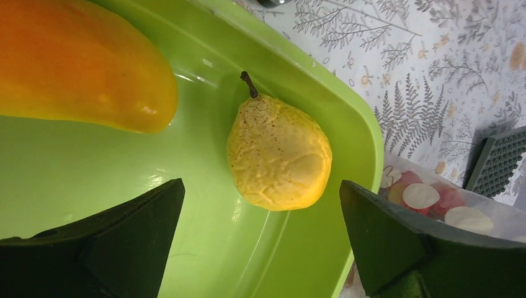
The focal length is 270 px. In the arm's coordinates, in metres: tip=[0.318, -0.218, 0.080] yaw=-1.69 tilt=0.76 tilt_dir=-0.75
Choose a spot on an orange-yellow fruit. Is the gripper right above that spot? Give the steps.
Orange-yellow fruit: at (80, 63)
Spot straight below the gripper: (247, 175)
Error right in the picture ≈ -0.076 m
Error up in the picture ≈ 0.064 m
Picture right, in the arm's axes = (cos(yaw), sin(yaw)) = (cos(-1.69), sin(-1.69)) = (-0.119, -0.993)
Picture up, in the arm's axes = (-sin(yaw), cos(yaw)) = (0.993, -0.119)
Move = error right * picture right + error up * picture up = -0.076 * (-0.119, -0.993) + 0.064 * (0.993, -0.119) = (0.073, 0.068) m
Goal = tip + move = (0.318, -0.218) + (0.073, 0.068) = (0.391, -0.150) m
Length of the move = sqrt(0.073^2 + 0.068^2) = 0.100 m
Lined up (within 0.02 m)? 0.100 >= 0.02, so no
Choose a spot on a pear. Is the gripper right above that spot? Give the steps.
Pear: at (279, 152)
Spot straight below the gripper: (247, 175)
Error right in the picture ≈ 0.014 m
Error up in the picture ≈ 0.016 m
Picture right, in the arm's axes = (cos(yaw), sin(yaw)) = (cos(-1.69), sin(-1.69)) = (-0.119, -0.993)
Picture up, in the arm's axes = (-sin(yaw), cos(yaw)) = (0.993, -0.119)
Move = error right * picture right + error up * picture up = 0.014 * (-0.119, -0.993) + 0.016 * (0.993, -0.119) = (0.014, -0.016) m
Goal = tip + move = (0.318, -0.218) + (0.014, -0.016) = (0.332, -0.234) m
Length of the move = sqrt(0.014^2 + (-0.016)^2) = 0.021 m
Lined up (within 0.02 m)? 0.021 >= 0.02, so no
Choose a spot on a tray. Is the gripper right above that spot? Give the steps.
Tray: at (74, 167)
Spot straight below the gripper: (247, 175)
Error right in the picture ≈ -0.093 m
Error up in the picture ≈ 0.004 m
Picture right, in the arm's axes = (cos(yaw), sin(yaw)) = (cos(-1.69), sin(-1.69)) = (-0.119, -0.993)
Picture up, in the arm's axes = (-sin(yaw), cos(yaw)) = (0.993, -0.119)
Move = error right * picture right + error up * picture up = -0.093 * (-0.119, -0.993) + 0.004 * (0.993, -0.119) = (0.015, 0.092) m
Goal = tip + move = (0.318, -0.218) + (0.015, 0.092) = (0.333, -0.126) m
Length of the move = sqrt(0.015^2 + 0.092^2) = 0.093 m
Lined up (within 0.02 m)? 0.093 >= 0.02, so no
